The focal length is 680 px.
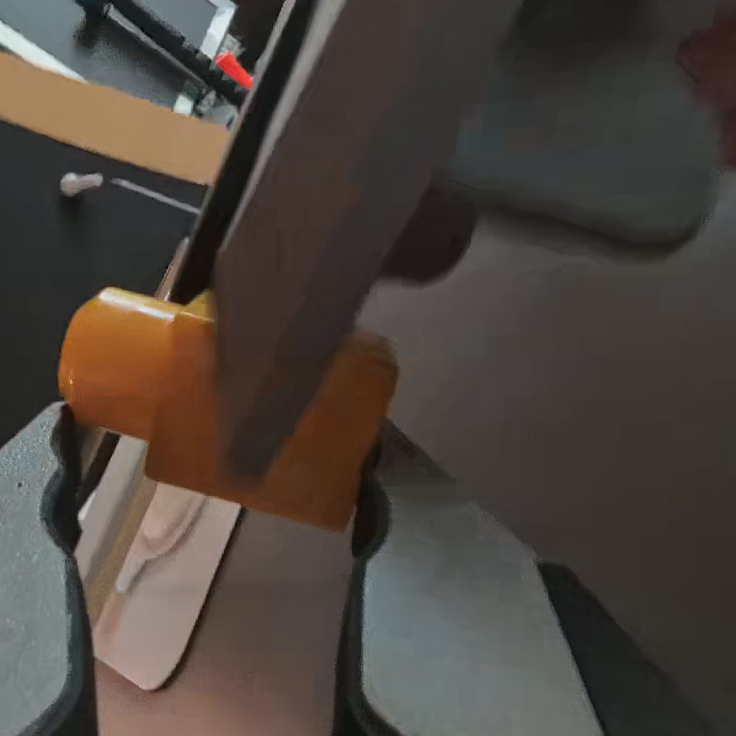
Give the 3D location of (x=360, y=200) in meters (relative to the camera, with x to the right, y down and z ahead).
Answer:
(-0.002, -0.018, 0.081)

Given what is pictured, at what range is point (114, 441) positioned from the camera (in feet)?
0.952

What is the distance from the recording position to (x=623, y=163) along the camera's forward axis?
0.340 feet

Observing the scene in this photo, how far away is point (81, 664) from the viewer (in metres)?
0.067

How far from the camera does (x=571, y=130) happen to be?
101 millimetres

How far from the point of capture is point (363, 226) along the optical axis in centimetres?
8.3

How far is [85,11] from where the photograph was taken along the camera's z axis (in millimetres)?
831

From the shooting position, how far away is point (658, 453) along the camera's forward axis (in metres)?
0.214

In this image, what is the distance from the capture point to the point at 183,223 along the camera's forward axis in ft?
1.133

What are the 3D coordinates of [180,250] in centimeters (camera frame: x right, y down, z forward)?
(-9.8, -5.8, 33.8)

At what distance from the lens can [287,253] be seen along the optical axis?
84 millimetres
